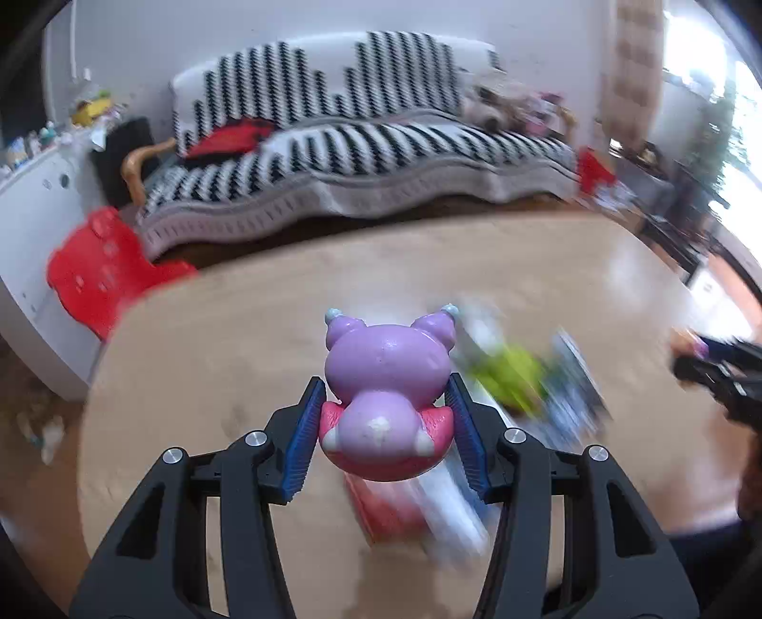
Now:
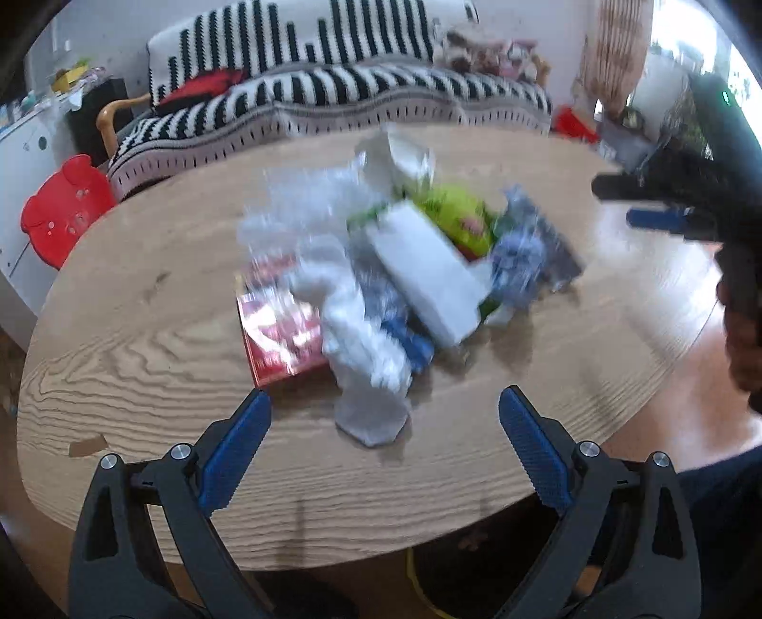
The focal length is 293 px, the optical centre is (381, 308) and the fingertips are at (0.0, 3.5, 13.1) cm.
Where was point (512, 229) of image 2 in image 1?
[561, 388]
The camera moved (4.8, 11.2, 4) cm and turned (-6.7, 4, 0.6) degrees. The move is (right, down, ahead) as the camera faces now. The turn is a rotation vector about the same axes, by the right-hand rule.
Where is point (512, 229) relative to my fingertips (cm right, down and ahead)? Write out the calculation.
Same point in image 1: (561, 388)
Lens distortion: too large to triangulate
Estimated depth ≈ 22.7 cm
Right of the camera ≈ 11.2 cm
Down from the camera ≈ -6.8 cm
Offset = (right, down, depth) - fingertips = (11.2, -6.8, 22.7) - (0.0, 3.5, 13.1) = (11.2, -10.3, 9.6) cm
Between the fingers? no
